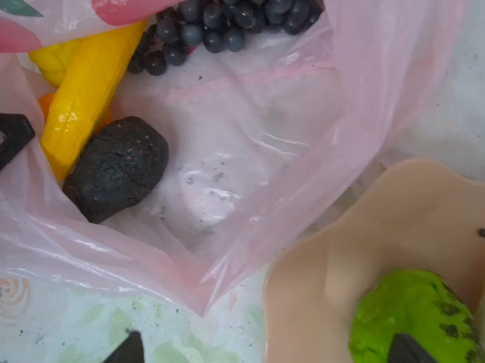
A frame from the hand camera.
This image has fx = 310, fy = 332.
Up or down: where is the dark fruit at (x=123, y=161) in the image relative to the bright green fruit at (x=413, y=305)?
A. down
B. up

B. up

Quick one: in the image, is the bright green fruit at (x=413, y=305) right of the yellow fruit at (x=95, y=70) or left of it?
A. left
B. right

B. right

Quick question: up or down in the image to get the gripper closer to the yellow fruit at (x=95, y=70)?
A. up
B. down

A. up

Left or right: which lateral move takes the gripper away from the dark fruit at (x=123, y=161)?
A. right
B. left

A. right

